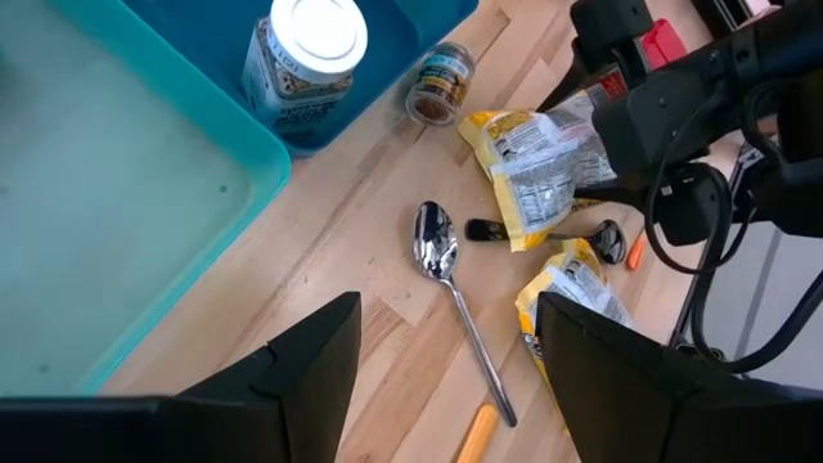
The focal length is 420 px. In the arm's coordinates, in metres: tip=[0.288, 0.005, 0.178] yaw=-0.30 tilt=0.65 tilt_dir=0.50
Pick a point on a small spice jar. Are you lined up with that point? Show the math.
Small spice jar: pixel (439, 90)
Where the gripper would land, going straight down: (298, 289)
Error right in the picture ~ 0.090 m
Error up in the picture ~ 0.143 m
Picture right, in the arm's axes = (cos(yaw), sin(yaw)) = (cos(-0.30), sin(-0.30)) = (0.955, -0.296)
Picture up, in the arm's axes = (-sin(yaw), cos(yaw)) = (0.296, 0.955)
Move = error right * picture right + error up * picture up = 0.090 * (0.955, -0.296) + 0.143 * (0.296, 0.955) = (0.128, 0.110) m
Target = tip + move = (0.288, 0.005) + (0.128, 0.110) = (0.416, 0.115) m
Distance to move = sqrt(0.128**2 + 0.110**2) = 0.169 m
Lined up (within 0.02 m)? 0.169 >= 0.02, so no
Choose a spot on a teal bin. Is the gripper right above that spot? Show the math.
Teal bin: pixel (144, 166)
Where the gripper would land, going straight down: (298, 289)
Error right in the picture ~ -0.092 m
Error up in the picture ~ 0.073 m
Picture right, in the arm's axes = (cos(yaw), sin(yaw)) = (cos(-0.30), sin(-0.30)) = (0.955, -0.296)
Picture up, in the arm's axes = (-sin(yaw), cos(yaw)) = (0.296, 0.955)
Move = error right * picture right + error up * picture up = -0.092 * (0.955, -0.296) + 0.073 * (0.296, 0.955) = (-0.066, 0.097) m
Target = tip + move = (0.288, 0.005) + (-0.066, 0.097) = (0.222, 0.102) m
Distance to move = sqrt((-0.066)**2 + 0.097**2) = 0.117 m
Lined up (within 0.02 m)? 0.117 >= 0.02, so no
